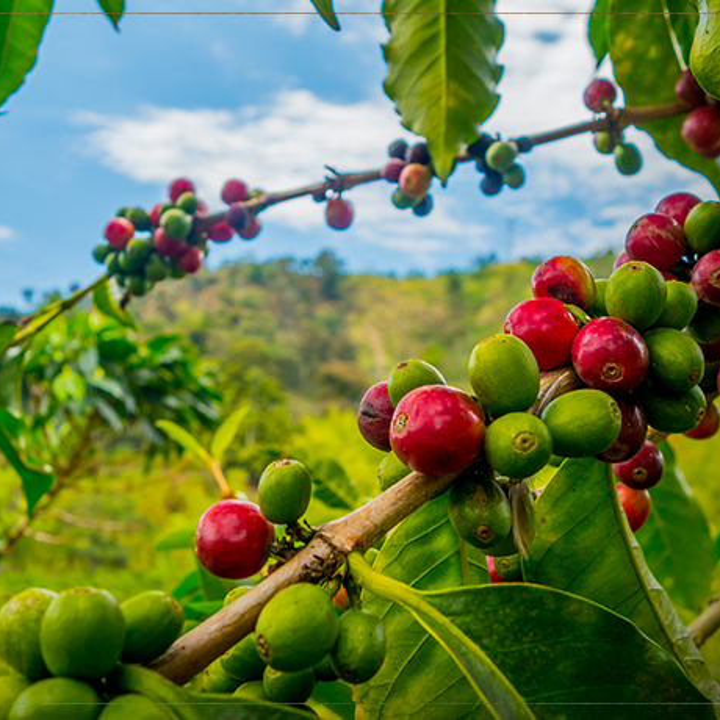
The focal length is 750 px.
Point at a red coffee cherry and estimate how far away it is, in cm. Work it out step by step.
Position in the image: (234, 539)
Endpoints: (224, 576), (240, 500)
Size in the image = √((240 - 224)² + (576 - 500)²) = 78 px
Physical size ≈ 1.3 cm
Distance = focal length × physical size / size in the image = 750 × 1.3 / 78 = 12.5 cm
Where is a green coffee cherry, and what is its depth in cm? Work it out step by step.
Position in the image: (296, 628)
Endpoints: (271, 666), (321, 589)
Size in the image = √((321 - 271)² + (666 - 589)²) = 92 px
Physical size ≈ 1.3 cm
Distance = focal length × physical size / size in the image = 750 × 1.3 / 92 = 10.6 cm
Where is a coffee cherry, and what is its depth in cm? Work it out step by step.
Position in the image: (437, 429)
Endpoints: (392, 435), (482, 424)
Size in the image = √((482 - 392)² + (435 - 424)²) = 91 px
Physical size ≈ 1.4 cm
Distance = focal length × physical size / size in the image = 750 × 1.4 / 91 = 11.5 cm
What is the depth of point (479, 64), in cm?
17.2
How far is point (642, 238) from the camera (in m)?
0.173
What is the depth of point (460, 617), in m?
0.123
